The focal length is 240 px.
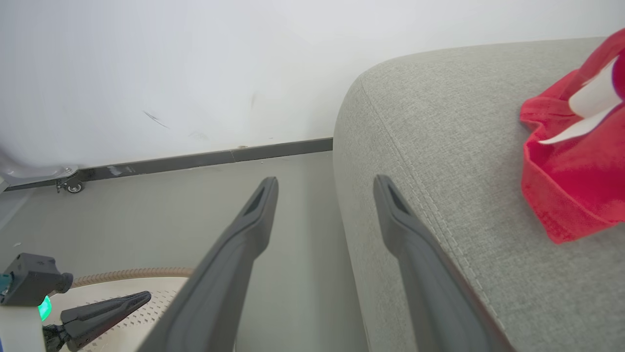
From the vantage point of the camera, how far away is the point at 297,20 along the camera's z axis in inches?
19.77

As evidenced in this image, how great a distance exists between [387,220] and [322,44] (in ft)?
1.842

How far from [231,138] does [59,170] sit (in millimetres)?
511

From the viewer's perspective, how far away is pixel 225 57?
0.544 m

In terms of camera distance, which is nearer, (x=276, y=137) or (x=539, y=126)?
(x=539, y=126)

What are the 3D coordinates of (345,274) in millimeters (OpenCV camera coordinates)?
(67, 167, 496)

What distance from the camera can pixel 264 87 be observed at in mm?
597

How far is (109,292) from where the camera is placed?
0.374 metres

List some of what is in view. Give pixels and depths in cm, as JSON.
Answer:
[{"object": "grey seat", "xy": [443, 143], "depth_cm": 19.5}, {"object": "dark baseboard", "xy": [195, 159], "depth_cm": 72.9}, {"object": "small caster", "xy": [73, 186], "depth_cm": 69.9}]

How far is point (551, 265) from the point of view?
0.122 meters

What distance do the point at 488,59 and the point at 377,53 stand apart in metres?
0.347

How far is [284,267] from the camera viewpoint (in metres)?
0.514

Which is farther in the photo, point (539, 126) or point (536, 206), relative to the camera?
point (539, 126)

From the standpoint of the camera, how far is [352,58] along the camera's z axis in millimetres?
563

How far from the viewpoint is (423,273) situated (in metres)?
0.070

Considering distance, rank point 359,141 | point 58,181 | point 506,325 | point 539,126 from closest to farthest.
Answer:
point 506,325 < point 539,126 < point 359,141 < point 58,181

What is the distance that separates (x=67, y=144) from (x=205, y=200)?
1.427 feet

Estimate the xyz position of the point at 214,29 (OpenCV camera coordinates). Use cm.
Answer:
(-20.6, -34.2, 50.3)
